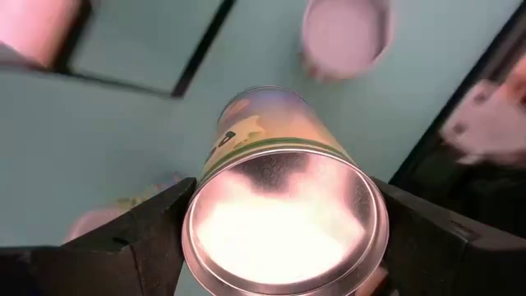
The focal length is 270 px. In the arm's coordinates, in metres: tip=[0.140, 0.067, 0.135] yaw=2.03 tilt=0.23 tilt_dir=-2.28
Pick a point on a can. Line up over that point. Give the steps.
Can: at (283, 209)
Where the gripper would land: (287, 192)
Error right in the image ≈ -0.001 m
Error up in the image ≈ 0.004 m
Image right, in the arm's axes = (cos(yaw), sin(yaw)) = (cos(2.03), sin(2.03)) = (-0.443, 0.896)
Image up, in the arm's axes = (-sin(yaw), cos(yaw)) = (-0.896, -0.443)
Move = error right · image right + error up · image up = -0.001 · (-0.443, 0.896) + 0.004 · (-0.896, -0.443) = (-0.003, -0.003) m
New position = tip + move = (0.140, 0.067) + (-0.003, -0.003) = (0.137, 0.064) m
Distance to move = √((-0.003)² + (-0.003)²) = 0.004 m
Lined up before moving (within 0.02 m)? 0.004 < 0.02, so yes
